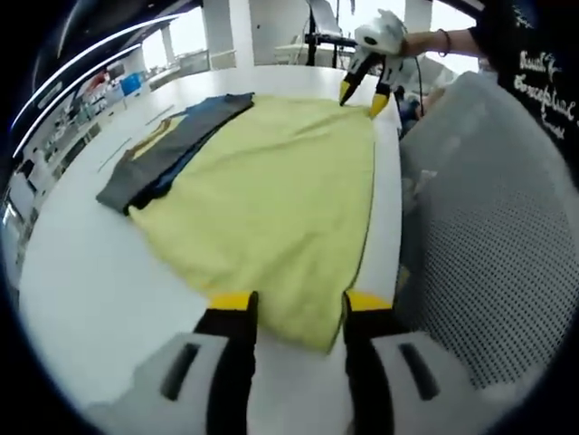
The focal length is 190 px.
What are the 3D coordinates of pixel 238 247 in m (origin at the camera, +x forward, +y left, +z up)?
(0.149, 0.048, -0.028)

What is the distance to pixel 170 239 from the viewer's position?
15.1cm

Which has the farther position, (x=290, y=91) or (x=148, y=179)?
(x=290, y=91)

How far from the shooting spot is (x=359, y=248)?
0.484ft

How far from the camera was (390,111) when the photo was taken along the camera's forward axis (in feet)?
1.04

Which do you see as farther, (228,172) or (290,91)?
(290,91)

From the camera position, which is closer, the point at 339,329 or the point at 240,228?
the point at 339,329

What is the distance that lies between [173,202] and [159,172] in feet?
0.22

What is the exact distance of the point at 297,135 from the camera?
0.802 ft

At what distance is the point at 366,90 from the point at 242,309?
0.53 meters

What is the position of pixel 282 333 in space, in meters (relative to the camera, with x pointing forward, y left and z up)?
(0.111, 0.010, -0.081)

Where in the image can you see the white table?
(81,271)

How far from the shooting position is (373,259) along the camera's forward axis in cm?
14.1

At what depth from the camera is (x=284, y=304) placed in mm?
122

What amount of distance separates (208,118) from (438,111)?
0.36 m

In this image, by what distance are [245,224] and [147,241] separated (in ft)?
0.36

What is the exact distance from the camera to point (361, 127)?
0.26 metres

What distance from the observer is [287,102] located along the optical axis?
1.032ft
